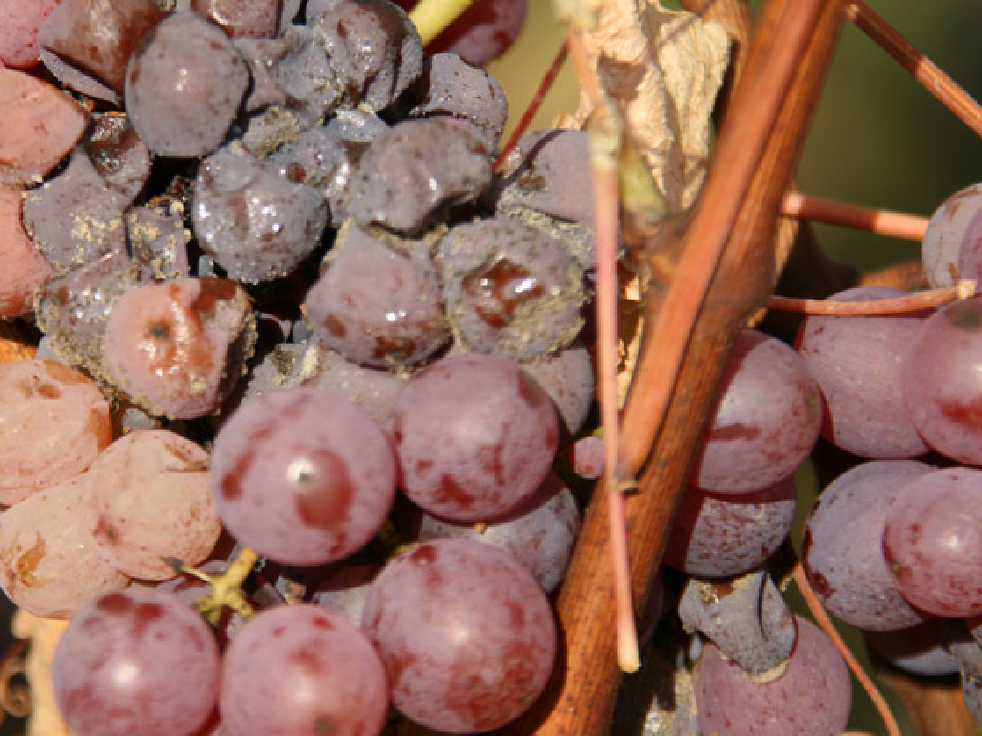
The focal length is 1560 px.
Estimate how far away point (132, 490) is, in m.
0.13
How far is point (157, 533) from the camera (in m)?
0.13
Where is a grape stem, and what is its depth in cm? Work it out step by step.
Position in the image: (877, 304)
Opposite edges: (770, 308), (975, 292)
Apparent span = sqrt((975 - 770)**2 + (308 - 292)**2) = 206 px
Real span ~ 1.8 cm
Distance from the camera = focal length * real span / apparent span = 1560 * 1.8 / 206 = 13.6 cm
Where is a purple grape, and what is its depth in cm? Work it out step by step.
Position in the image: (461, 634)
Opposite edges: (410, 550), (512, 719)
Apparent span = sqrt((512 - 410)**2 + (719 - 550)**2) = 197 px
Real span ~ 1.5 cm
Distance from the camera = focal length * real span / apparent span = 1560 * 1.5 / 197 = 11.9 cm
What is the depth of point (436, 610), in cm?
12.1
